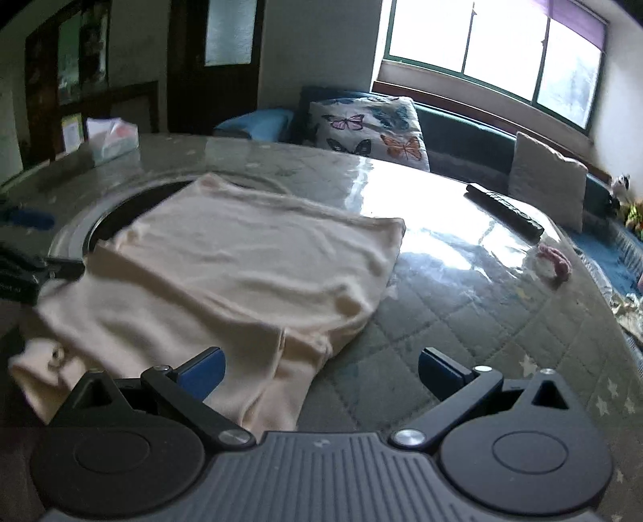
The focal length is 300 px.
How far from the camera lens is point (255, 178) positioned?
0.42m

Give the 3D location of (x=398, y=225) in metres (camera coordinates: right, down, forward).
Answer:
(0.083, -0.057, 0.314)

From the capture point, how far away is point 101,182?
0.39 metres

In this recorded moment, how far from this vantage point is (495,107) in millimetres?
1856

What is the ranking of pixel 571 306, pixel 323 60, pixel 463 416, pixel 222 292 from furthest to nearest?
pixel 323 60, pixel 571 306, pixel 222 292, pixel 463 416

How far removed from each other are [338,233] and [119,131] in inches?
21.35

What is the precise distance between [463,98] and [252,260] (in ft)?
8.18

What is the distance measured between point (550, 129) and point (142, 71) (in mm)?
3527

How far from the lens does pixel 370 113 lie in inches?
55.87

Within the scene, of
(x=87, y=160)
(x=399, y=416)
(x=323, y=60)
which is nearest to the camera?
(x=399, y=416)

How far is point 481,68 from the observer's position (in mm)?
1794

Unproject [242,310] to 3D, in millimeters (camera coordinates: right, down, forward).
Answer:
(-57, 22, 208)

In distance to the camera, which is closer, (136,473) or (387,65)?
(136,473)

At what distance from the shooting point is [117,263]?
0.722ft

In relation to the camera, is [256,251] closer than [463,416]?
No

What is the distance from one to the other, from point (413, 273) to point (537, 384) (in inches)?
8.61

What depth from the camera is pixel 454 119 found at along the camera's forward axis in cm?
147.3

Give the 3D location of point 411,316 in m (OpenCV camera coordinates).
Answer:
(0.074, 0.031, 0.237)

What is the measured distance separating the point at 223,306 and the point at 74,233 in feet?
0.88

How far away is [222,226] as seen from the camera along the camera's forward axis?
1.016 feet

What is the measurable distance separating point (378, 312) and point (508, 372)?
0.12 meters

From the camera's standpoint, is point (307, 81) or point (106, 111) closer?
point (307, 81)

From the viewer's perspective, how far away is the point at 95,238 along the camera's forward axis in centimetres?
28.0
